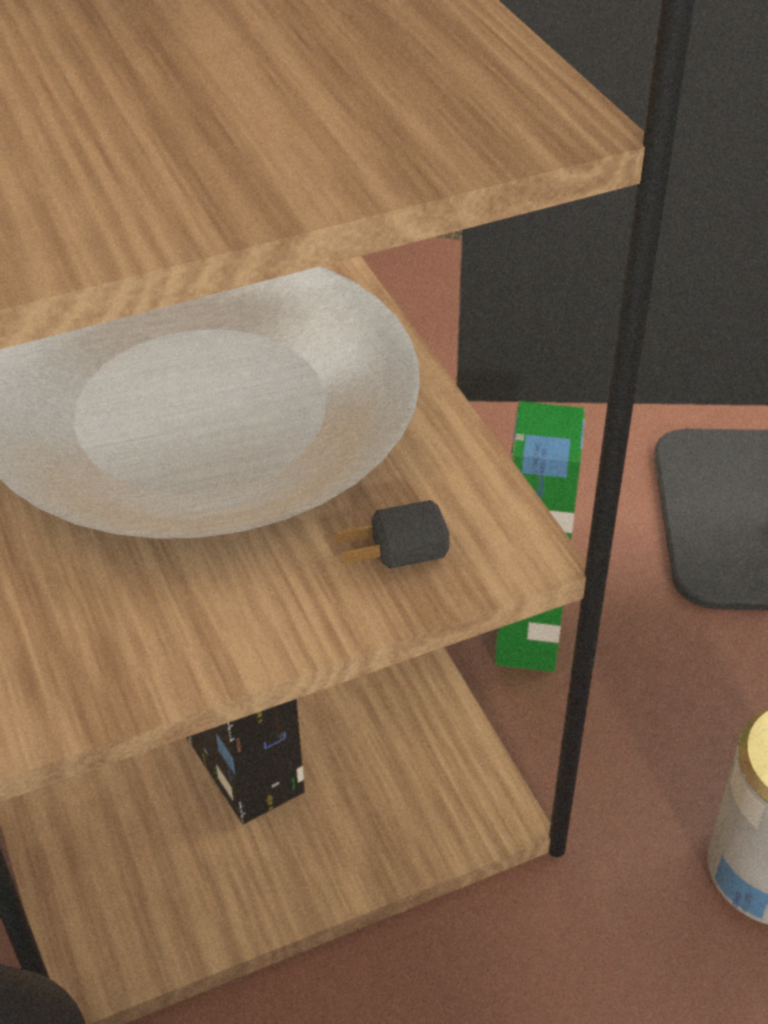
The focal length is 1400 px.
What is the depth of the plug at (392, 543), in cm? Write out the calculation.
Physical span: about 2.7 cm
Edge pixels: (386, 508), (397, 566)
Span in pixels = sqrt((397 - 386)^2 + (566 - 508)^2) = 59 px
Depth = focal length * physical span / span in pixels = 1400 * 2.7 / 59 = 64.1 cm
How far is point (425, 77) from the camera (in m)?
0.51
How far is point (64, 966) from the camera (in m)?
0.73
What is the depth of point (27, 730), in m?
0.57
